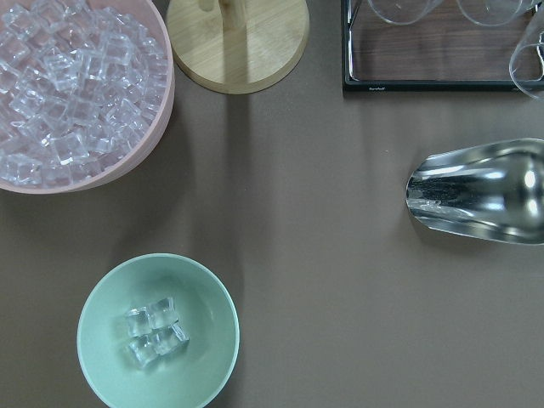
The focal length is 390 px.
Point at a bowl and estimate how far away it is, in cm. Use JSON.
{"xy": [204, 340], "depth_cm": 38.1}
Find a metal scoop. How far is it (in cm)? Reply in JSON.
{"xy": [484, 191], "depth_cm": 36.7}
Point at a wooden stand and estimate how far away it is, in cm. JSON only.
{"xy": [238, 42], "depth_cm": 40.6}
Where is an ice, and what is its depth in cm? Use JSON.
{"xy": [156, 336], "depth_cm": 37.5}
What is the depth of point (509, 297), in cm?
38.2
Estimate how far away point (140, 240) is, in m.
0.394
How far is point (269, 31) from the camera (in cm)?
40.7
